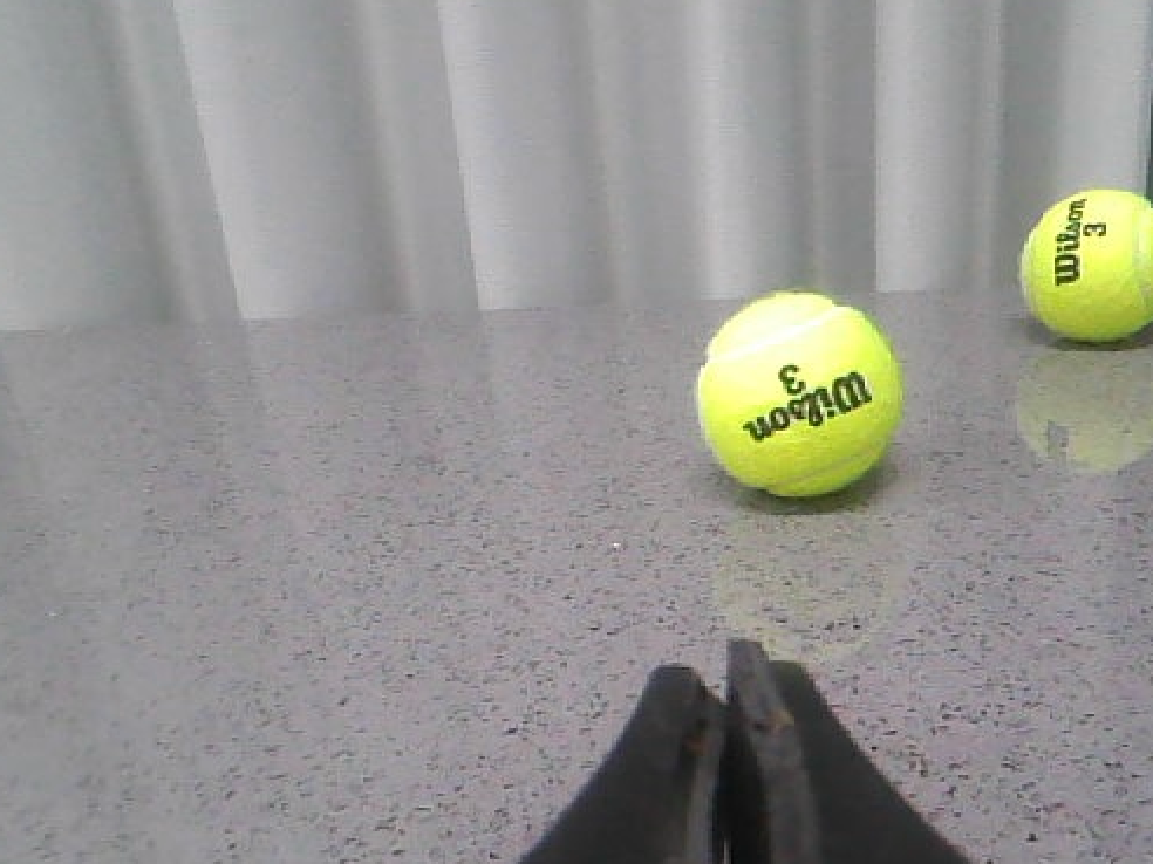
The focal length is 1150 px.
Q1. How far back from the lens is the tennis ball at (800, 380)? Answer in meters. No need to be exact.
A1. 0.36 meters

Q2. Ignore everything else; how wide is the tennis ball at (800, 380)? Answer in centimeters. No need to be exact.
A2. 7 centimeters

